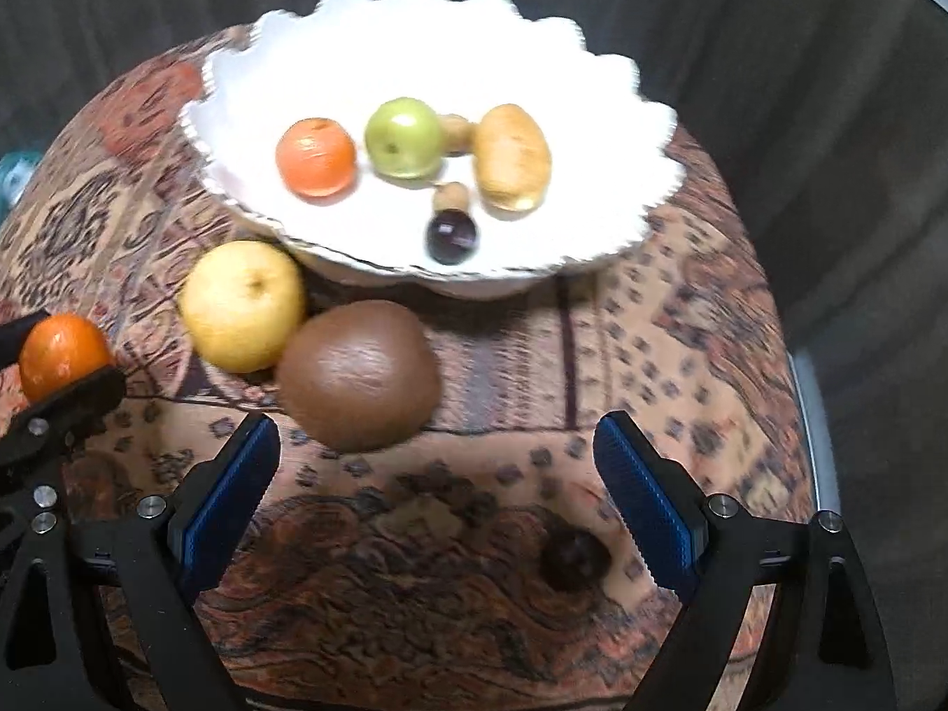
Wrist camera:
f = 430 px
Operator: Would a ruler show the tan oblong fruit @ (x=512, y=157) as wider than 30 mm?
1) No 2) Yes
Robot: 2)
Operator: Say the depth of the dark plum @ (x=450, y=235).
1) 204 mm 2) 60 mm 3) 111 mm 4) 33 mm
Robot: 1)
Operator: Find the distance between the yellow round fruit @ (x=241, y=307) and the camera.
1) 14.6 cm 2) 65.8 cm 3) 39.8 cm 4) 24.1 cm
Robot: 1)
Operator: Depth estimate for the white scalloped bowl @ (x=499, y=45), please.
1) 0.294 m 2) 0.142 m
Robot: 1)
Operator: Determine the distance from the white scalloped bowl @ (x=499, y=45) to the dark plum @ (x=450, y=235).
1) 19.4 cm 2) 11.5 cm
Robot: 1)
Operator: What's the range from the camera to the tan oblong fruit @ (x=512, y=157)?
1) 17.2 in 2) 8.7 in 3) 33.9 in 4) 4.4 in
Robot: 2)
